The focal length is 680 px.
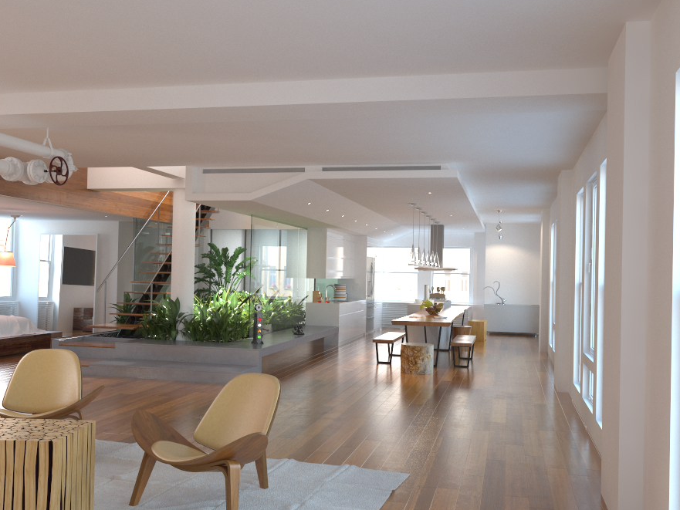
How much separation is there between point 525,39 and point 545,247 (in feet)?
30.5

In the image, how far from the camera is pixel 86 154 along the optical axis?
8058 millimetres

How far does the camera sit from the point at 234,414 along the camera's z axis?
166 inches

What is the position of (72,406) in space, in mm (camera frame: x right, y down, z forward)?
(-1856, 1055, 4762)

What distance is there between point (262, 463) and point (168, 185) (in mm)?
6500

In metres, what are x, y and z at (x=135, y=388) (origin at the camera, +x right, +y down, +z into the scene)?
(-2.37, 1.55, 7.95)

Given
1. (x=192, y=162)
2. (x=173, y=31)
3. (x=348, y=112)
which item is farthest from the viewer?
(x=192, y=162)

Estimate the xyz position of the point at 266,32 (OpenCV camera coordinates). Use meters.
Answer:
(-0.43, -1.32, 4.09)

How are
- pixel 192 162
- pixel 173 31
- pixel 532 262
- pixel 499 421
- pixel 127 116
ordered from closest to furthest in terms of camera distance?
pixel 173 31 → pixel 127 116 → pixel 499 421 → pixel 192 162 → pixel 532 262

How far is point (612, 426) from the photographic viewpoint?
394 cm

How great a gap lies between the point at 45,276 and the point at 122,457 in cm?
1025

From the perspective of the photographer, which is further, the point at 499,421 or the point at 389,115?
the point at 499,421

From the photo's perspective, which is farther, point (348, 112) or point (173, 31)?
point (348, 112)

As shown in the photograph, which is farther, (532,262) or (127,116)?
(532,262)

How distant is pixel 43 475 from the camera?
3383 mm

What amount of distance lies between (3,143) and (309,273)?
8.04 metres

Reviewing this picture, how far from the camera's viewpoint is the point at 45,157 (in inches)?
245

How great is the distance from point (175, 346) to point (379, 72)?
564 cm

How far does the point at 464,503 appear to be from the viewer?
4113mm

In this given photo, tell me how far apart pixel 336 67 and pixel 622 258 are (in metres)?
2.28

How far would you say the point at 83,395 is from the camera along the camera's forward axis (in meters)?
7.45

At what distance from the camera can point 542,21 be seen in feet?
12.4

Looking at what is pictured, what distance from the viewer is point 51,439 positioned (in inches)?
135
